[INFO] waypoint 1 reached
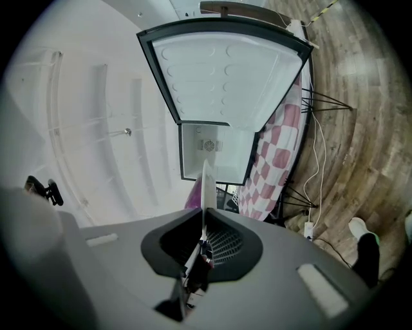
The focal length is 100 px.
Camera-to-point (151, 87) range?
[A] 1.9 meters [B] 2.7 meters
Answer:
B
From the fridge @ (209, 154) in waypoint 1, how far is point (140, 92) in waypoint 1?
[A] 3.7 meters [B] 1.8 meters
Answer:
A
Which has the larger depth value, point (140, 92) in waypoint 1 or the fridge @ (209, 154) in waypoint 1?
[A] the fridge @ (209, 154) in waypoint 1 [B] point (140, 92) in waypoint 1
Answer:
B
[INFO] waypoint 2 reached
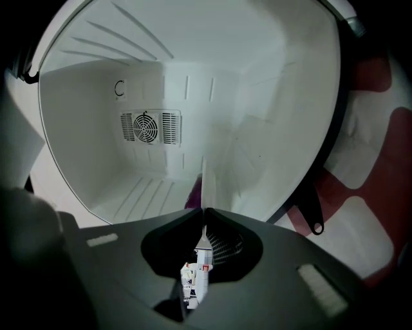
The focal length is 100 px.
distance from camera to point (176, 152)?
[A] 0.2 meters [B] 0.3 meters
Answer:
B
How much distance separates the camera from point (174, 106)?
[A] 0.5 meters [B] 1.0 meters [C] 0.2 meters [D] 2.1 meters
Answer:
C
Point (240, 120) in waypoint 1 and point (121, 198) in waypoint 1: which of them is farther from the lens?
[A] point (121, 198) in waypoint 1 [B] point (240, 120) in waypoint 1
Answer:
A
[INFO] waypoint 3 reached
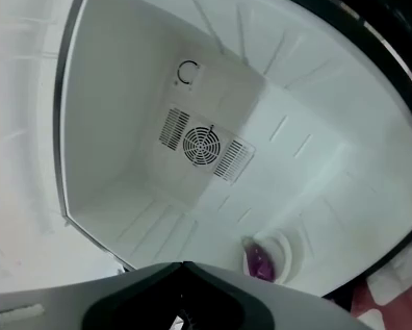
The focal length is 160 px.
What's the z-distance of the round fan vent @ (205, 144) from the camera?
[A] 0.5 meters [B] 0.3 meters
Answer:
B
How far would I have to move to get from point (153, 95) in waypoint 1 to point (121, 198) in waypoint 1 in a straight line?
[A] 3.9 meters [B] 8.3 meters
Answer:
A
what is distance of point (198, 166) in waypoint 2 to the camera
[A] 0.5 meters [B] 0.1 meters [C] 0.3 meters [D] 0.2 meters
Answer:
C
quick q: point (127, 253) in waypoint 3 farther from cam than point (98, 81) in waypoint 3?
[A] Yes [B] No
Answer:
A
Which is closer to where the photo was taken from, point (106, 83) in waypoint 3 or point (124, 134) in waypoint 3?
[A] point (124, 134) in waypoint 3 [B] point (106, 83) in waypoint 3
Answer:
B
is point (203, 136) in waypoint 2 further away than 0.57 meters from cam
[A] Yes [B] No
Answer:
B
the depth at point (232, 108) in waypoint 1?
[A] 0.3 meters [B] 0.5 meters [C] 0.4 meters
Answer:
C
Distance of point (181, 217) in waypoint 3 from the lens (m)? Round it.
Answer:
0.4 meters
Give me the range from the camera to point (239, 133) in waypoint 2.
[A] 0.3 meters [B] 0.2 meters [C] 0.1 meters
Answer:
B
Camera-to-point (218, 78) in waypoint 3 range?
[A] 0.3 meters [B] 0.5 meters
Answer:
A
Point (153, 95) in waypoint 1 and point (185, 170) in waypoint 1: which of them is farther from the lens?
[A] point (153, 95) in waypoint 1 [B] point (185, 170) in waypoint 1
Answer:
A
